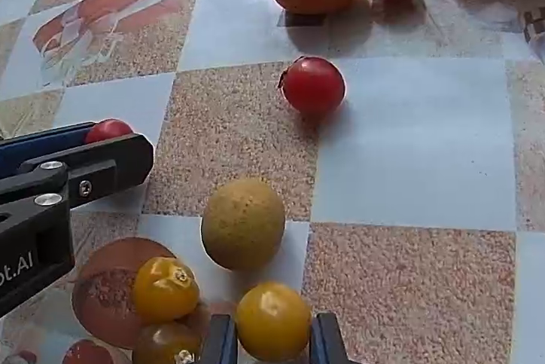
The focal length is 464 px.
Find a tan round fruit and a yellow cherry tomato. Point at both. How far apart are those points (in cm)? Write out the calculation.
Tan round fruit: pixel (242, 223), depth ≈ 13.2 cm
Yellow cherry tomato: pixel (272, 321), depth ≈ 12.2 cm
Gap in the image plane ≈ 2.7 cm
Depth gap = 13.2 - 12.2 = 1.0 cm
Total distance = √(gap in the image plane² + depth gap²) = √(2.7² + 1.0²) = 2.9 cm
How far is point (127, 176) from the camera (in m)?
0.159
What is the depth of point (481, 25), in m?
0.151
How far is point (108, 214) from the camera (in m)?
0.176
